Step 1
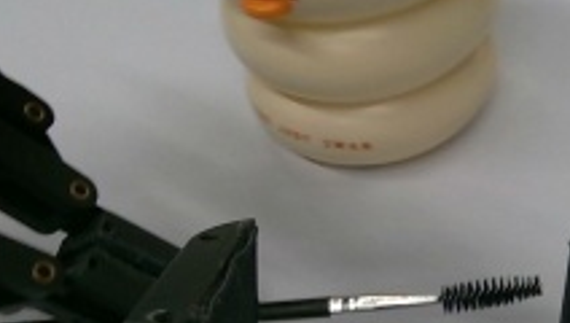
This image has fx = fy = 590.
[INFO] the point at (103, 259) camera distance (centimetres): 15.2
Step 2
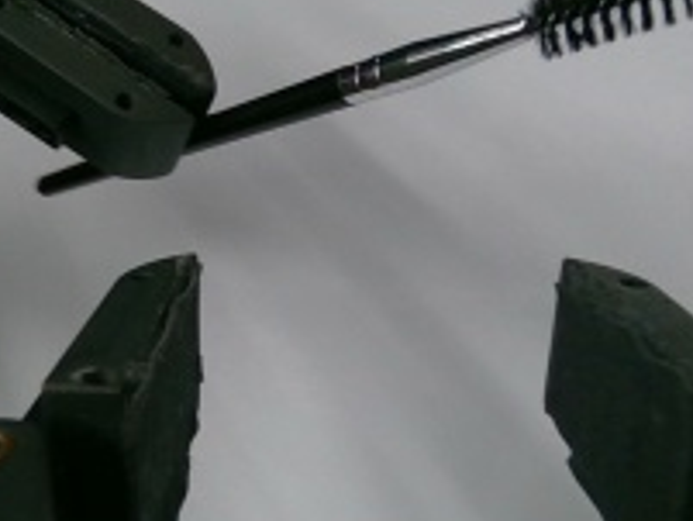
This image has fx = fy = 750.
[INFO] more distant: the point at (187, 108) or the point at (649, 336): point at (187, 108)
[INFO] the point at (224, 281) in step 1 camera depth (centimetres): 8.1
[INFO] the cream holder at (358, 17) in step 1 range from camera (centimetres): 17.8
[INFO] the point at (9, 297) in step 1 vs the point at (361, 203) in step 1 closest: point at (9, 297) in step 1
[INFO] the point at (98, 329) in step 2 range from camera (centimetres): 8.1
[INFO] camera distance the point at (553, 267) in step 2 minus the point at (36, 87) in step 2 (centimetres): 6.9
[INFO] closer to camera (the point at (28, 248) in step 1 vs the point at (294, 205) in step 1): point at (28, 248) in step 1
